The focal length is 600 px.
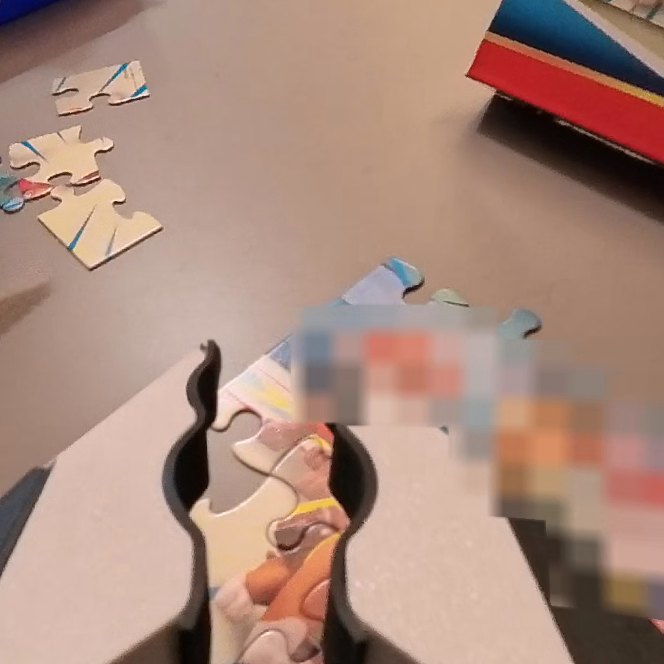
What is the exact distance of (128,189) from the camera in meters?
0.33

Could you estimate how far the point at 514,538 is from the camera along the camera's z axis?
0.08m

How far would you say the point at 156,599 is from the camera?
0.07m

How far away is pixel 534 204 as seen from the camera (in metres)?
0.32

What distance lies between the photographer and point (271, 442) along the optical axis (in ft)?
0.74

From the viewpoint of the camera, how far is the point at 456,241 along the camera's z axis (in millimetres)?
298

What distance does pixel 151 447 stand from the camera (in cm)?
9.4

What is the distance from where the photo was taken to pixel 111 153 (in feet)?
1.16

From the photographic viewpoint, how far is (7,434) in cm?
22.9
